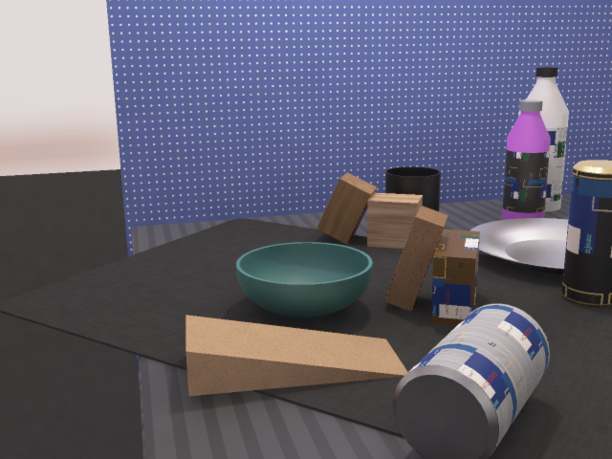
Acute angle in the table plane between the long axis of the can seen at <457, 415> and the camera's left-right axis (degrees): 57
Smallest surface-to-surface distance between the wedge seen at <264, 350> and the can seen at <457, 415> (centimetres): 3.9
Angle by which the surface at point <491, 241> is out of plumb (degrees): 69
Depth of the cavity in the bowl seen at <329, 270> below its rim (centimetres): 4.5
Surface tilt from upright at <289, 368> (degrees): 0
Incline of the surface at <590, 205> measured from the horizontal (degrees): 90
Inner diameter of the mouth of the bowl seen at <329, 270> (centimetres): 12.2
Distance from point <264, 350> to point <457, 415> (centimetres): 17.3
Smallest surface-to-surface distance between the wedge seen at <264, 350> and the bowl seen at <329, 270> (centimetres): 2.6
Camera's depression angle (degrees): 15
